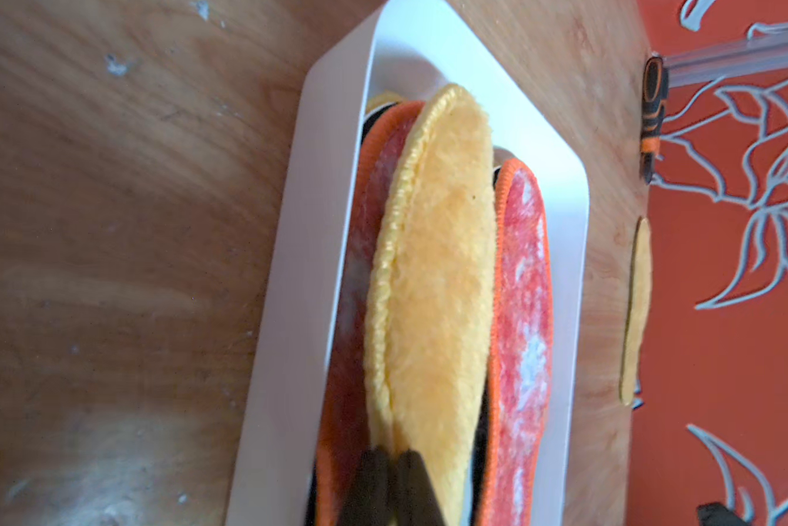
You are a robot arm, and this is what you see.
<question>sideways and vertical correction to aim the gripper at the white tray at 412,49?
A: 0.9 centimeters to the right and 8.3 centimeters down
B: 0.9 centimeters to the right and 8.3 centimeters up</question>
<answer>B: 0.9 centimeters to the right and 8.3 centimeters up</answer>
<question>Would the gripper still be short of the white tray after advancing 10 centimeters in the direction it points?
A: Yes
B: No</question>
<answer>B: No</answer>
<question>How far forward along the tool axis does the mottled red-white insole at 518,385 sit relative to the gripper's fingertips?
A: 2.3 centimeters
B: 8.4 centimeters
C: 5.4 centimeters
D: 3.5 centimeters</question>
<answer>B: 8.4 centimeters</answer>
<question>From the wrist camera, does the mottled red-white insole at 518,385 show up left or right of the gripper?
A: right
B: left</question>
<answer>A: right</answer>
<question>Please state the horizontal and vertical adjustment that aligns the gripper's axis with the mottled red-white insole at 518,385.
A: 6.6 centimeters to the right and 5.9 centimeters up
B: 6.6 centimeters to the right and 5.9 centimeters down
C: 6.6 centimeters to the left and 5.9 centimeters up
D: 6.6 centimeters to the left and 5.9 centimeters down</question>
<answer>B: 6.6 centimeters to the right and 5.9 centimeters down</answer>
